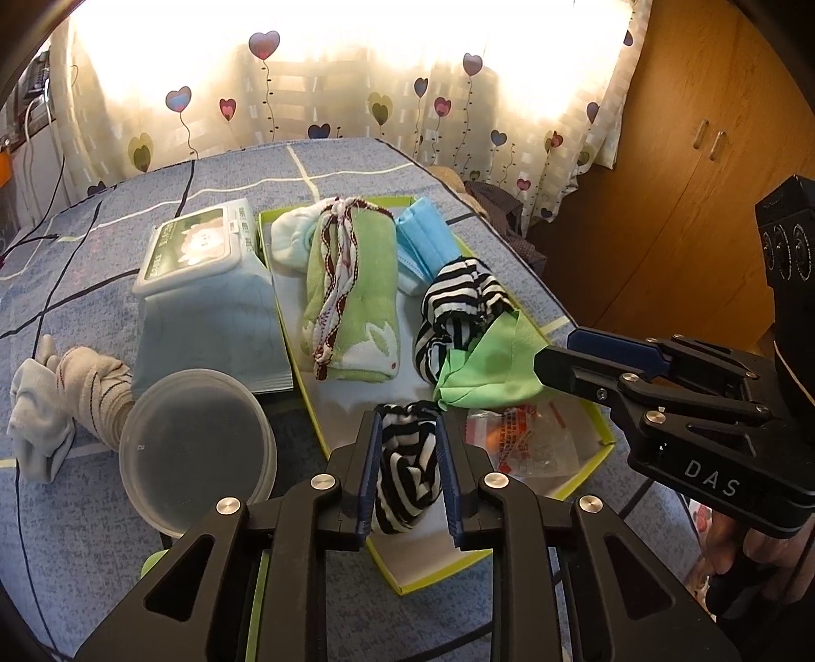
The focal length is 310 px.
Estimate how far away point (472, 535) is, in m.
0.065
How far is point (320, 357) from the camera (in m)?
0.155
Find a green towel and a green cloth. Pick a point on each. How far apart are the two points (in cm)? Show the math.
Green towel: at (349, 318), depth ≈ 16.7 cm
Green cloth: at (493, 376), depth ≈ 17.2 cm
Gap in the image plane ≈ 8.6 cm
Depth gap = 17.2 - 16.7 = 0.5 cm
Distance = √(gap in the image plane² + depth gap²) = √(8.6² + 0.5²) = 8.6 cm
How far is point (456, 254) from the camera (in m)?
0.212
